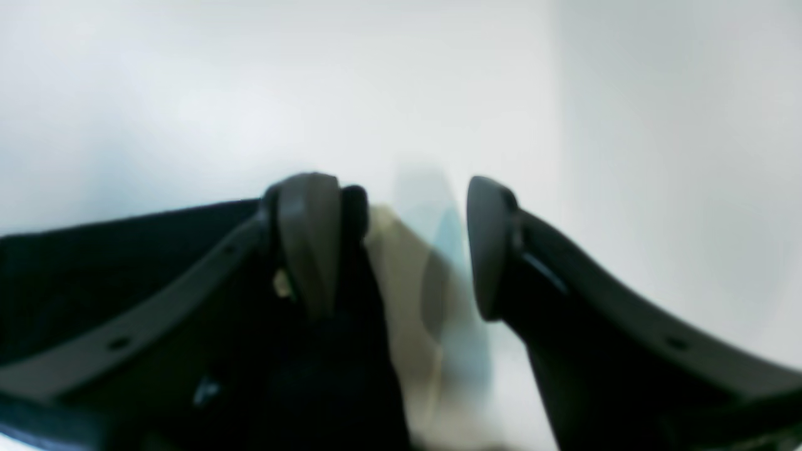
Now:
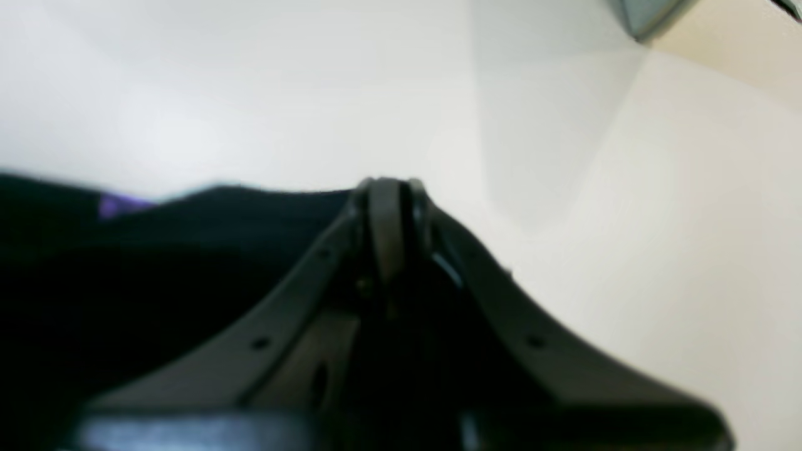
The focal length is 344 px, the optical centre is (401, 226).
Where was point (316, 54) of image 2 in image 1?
[211, 19]
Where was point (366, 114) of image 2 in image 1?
[310, 137]
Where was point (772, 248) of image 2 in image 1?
out of view
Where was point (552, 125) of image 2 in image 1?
[744, 100]
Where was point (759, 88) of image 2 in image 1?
out of view
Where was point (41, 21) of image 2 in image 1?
out of view
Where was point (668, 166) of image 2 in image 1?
out of view
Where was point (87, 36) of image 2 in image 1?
out of view
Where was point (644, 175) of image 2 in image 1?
out of view
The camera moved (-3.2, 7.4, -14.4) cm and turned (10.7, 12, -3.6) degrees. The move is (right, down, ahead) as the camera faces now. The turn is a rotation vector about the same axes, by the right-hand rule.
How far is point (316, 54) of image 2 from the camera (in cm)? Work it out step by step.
Match in image 1: (211, 19)
Lens distortion: small
Corrected for the turn = (211, 19) rotated by (-10.7, -12, 3.6) degrees = (142, 63)
Shift in x = 142 - 316 = -174 px
Pixels from centre = 142 - 401 = -259 px
Depth = (focal length * move right - pixels from centre * move ahead) / shift = (344 * (-3.2) - (-259) * (-14.4)) / (-174) = (-1100.8 - 3729.6) / (-174) = -4830.4 / (-174) = 27.8 cm
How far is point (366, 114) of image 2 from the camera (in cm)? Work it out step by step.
Match in image 1: (310, 137)
Lens distortion: small
Corrected for the turn = (310, 137) rotated by (-10.7, -12, 3.6) degrees = (236, 191)
Shift in x = 236 - 366 = -130 px
Pixels from centre = 236 - 401 = -165 px
Depth = (focal length * move right - pixels from centre * move ahead) / shift = (344 * (-3.2) - (-165) * (-14.4)) / (-130) = (-1100.8 - 2376) / (-130) = -3476.8 / (-130) = 26.7 cm
